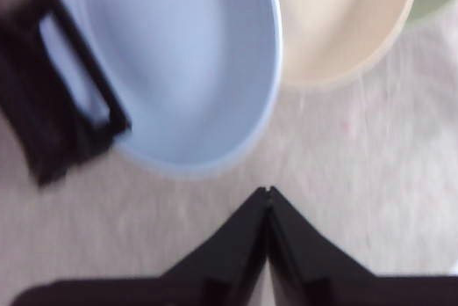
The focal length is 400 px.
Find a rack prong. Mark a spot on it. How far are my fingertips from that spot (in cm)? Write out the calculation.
Where the fingertips would meet: at (269, 215), depth ≈ 12.3 cm
Rack prong: at (50, 110), depth ≈ 26.8 cm
Forward = object depth - fingertip depth = 26.8 - 12.3 = 14.5 cm
Right of the fingertips ≈ -14.5 cm
Down from the fingertips ≈ -3.6 cm
Total distance = √(forward² + right² + down²) = √(14.5² + (-14.5)² + (-3.6)²) = 20.8 cm
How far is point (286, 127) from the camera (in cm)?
42.4
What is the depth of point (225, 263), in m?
0.084
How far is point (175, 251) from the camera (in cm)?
33.8
